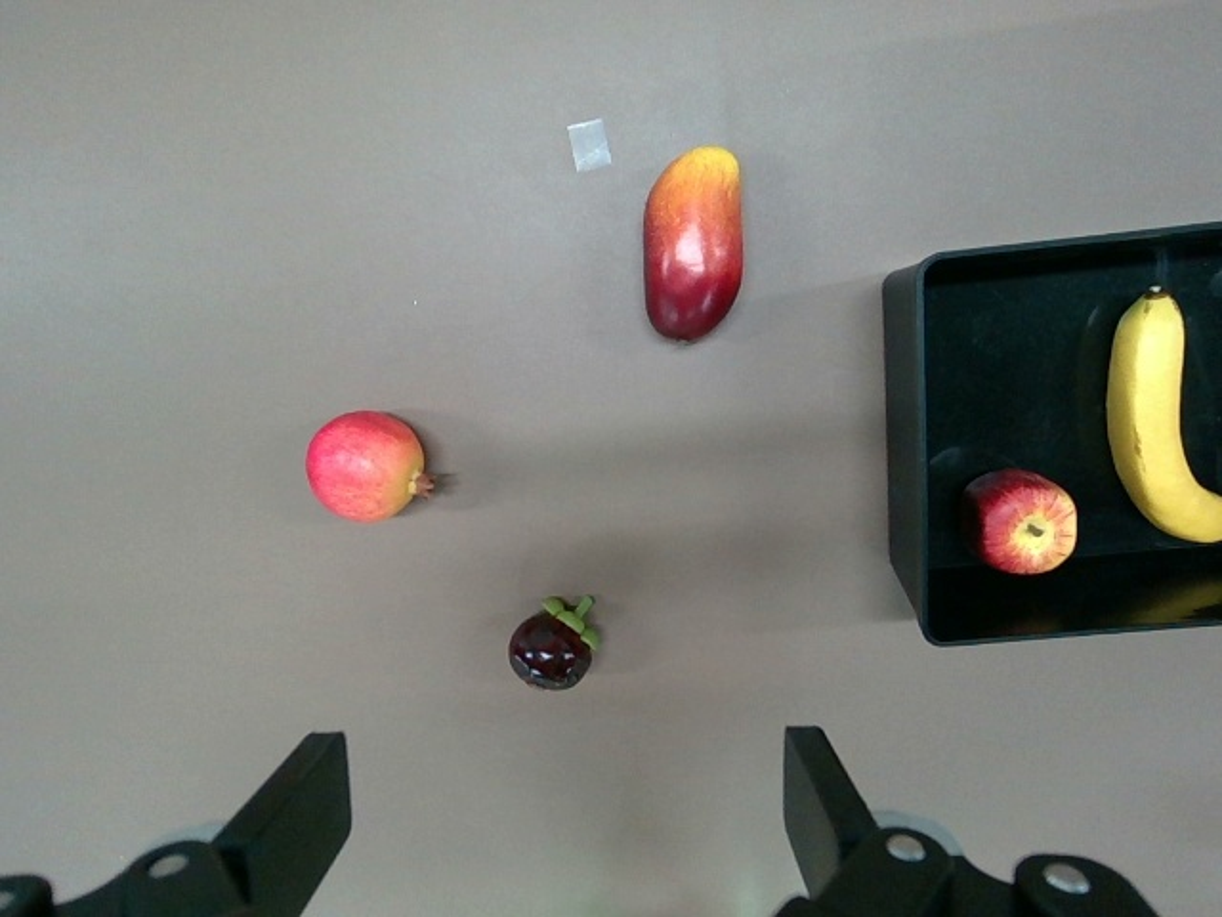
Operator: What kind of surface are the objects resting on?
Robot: They are on a plain, greyish-beige flat surface.
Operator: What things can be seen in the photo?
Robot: There is a mango, a pomegranate, a mangosteen, a black tray holding an apple and a banana, a small pale piece of tape, and two black gripper fingers.
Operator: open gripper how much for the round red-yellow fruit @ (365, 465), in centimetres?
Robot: 7.8
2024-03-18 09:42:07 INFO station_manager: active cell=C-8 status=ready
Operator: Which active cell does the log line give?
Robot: Cell C-8
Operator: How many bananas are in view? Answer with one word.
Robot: One
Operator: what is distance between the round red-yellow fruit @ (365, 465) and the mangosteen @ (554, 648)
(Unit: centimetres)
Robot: 18.4
